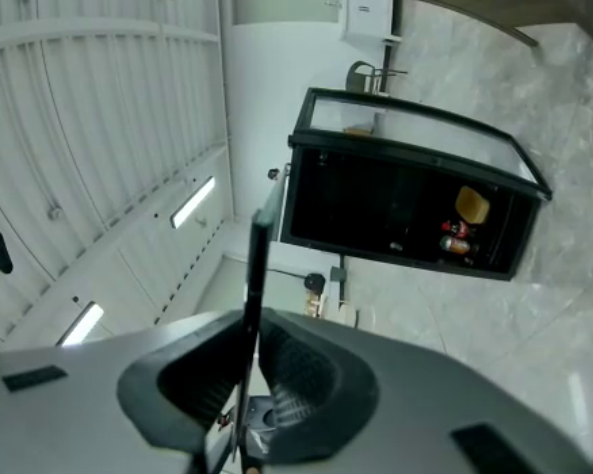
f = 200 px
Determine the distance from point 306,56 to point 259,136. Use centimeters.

154.6

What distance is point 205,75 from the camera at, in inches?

95.6

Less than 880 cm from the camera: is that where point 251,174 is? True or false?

true

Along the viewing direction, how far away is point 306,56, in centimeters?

239.9

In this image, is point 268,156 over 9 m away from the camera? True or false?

false

